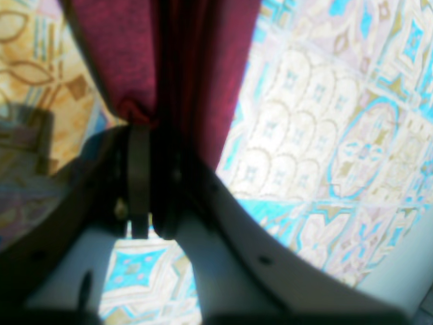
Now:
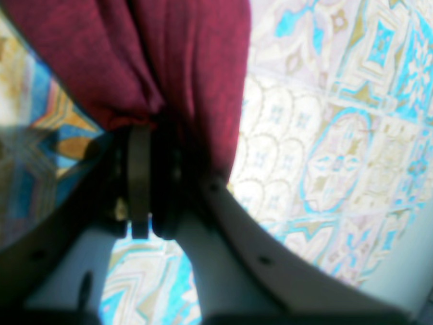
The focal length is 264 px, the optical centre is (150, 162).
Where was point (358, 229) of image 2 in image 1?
[371, 221]
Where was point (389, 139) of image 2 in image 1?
[410, 135]
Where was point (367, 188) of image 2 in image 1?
[385, 180]
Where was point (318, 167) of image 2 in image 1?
[347, 151]
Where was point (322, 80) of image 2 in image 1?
[364, 64]
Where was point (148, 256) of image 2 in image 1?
hidden
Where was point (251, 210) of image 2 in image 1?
[283, 185]
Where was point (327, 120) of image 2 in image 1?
[362, 106]
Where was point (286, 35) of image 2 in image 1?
[338, 14]
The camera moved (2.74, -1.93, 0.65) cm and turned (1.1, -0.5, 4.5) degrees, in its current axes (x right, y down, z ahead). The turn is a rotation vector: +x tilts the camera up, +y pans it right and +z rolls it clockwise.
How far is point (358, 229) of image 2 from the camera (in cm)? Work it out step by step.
Same point in image 1: (371, 221)
Lens distortion: small
With the camera's turn undone = (371, 221) rotated by (-1.1, 0.5, -4.5) degrees = (380, 209)
Parallax in x = 380 − 358 = 22 px
Pixels from centre = 380 − 150 = 230 px
Depth = (focal length × move right − pixels from centre × move ahead) / parallax = (264 × 2.74 − 230 × 0.65) / 22 = (723.36 − 149.5) / 22 = 573.86 / 22 = 26.1 cm
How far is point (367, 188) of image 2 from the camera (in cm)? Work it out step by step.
Same point in image 1: (385, 180)
Lens distortion: small
With the camera's turn undone = (385, 180) rotated by (-1.1, 0.5, -4.5) degrees = (390, 166)
Parallax in x = 390 − 367 = 23 px
Pixels from centre = 390 − 150 = 240 px
Depth = (focal length × move right − pixels from centre × move ahead) / parallax = (264 × 2.74 − 240 × 0.65) / 23 = (723.36 − 156) / 23 = 567.36 / 23 = 24.7 cm
